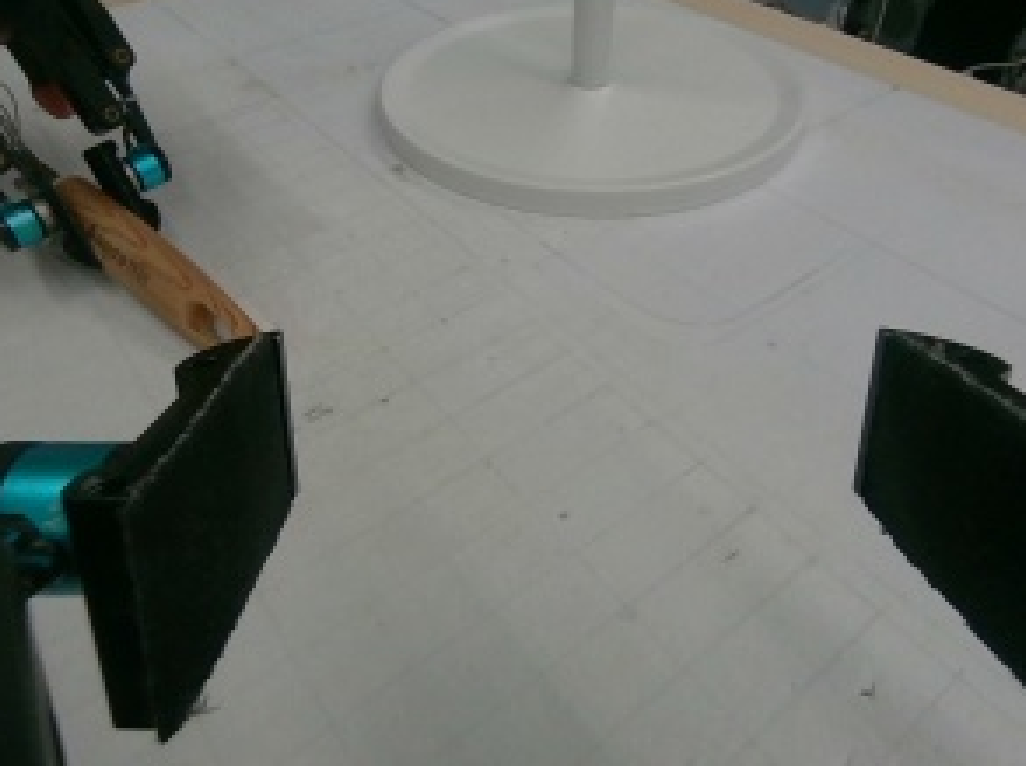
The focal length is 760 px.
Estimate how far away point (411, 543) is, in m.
0.199
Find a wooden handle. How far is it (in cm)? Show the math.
Pixel: (145, 264)
Endpoints: (130, 288), (169, 243)
Apparent size = √((169 - 130)² + (288 - 243)²) = 60 px
Actual size ≈ 2.0 cm
Distance = focal length × actual size / apparent size = 760 × 2.0 / 60 = 25.3 cm
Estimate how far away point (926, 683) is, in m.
0.168
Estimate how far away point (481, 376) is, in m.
0.244
